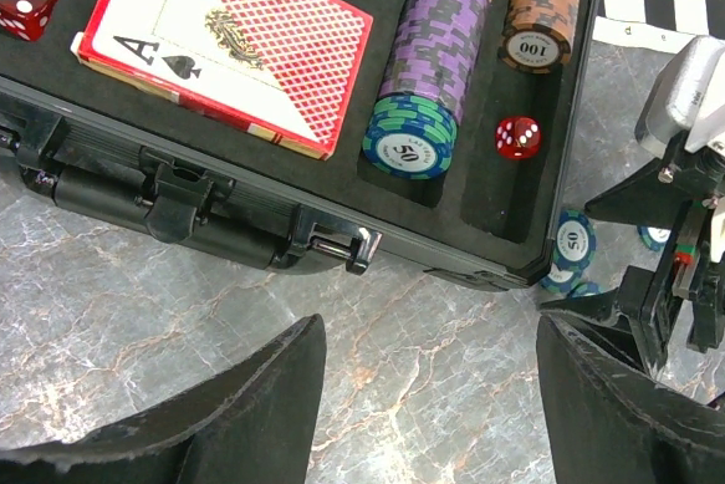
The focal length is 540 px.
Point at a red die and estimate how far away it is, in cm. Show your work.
Pixel: (519, 136)
Edges: (496, 138), (540, 138)
Apparent size = 540 − 496 = 44 px
Physical size ≈ 2.2 cm
Distance from the camera = focal length × physical size ÷ apparent size = 540 × 2.2 ÷ 44 = 27.0 cm
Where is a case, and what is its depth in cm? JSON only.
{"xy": [133, 163], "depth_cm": 20.1}
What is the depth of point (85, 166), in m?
0.21
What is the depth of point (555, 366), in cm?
12.7
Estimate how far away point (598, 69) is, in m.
0.38
